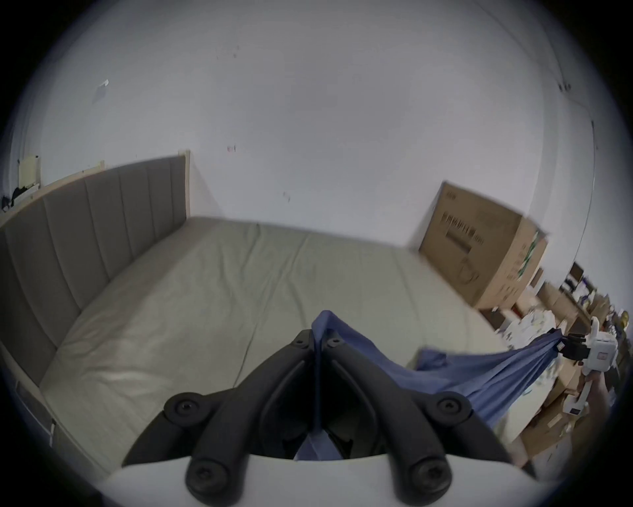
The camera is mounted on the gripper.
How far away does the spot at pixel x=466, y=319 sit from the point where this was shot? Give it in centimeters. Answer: 59.8 centimeters
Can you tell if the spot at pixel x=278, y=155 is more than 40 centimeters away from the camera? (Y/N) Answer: Y
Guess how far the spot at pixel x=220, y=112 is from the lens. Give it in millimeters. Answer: 707 millimeters
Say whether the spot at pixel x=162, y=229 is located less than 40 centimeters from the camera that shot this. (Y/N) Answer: N
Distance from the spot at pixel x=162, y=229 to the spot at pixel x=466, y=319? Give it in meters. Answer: 1.418 meters
